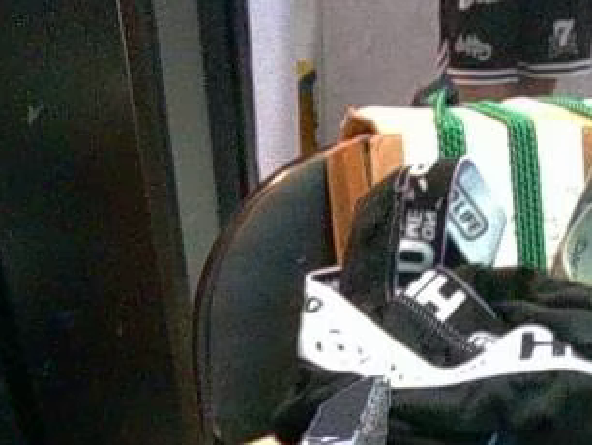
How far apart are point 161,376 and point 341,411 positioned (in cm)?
28.7

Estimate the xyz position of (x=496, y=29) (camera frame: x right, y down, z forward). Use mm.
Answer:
(297, -285, 1169)

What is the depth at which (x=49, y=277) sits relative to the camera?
0.940 feet

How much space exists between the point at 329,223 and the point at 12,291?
9.66 inches

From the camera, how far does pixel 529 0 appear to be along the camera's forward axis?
1.16 m

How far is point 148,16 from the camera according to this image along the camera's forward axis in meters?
0.81

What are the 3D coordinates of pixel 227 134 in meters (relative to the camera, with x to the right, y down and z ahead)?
(-0.078, -0.104, 0.988)

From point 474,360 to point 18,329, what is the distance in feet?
0.52

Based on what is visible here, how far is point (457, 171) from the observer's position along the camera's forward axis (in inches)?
14.72

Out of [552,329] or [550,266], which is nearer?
[552,329]

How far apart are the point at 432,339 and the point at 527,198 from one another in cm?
11.5

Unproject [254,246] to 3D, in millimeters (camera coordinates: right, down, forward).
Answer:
(-24, 15, 486)

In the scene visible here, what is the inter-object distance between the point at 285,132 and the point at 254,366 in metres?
0.64

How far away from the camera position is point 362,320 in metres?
0.32

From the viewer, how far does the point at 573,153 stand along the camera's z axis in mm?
402

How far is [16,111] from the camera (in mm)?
261

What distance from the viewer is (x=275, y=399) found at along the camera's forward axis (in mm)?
495

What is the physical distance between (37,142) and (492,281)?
7.68 inches

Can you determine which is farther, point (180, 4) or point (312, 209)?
point (180, 4)

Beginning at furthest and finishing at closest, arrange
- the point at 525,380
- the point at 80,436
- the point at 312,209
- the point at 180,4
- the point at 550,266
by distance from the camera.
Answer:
1. the point at 180,4
2. the point at 312,209
3. the point at 550,266
4. the point at 80,436
5. the point at 525,380

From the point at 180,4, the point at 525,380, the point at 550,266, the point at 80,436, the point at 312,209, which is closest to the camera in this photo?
the point at 525,380

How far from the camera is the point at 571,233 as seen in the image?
375mm

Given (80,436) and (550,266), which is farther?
(550,266)
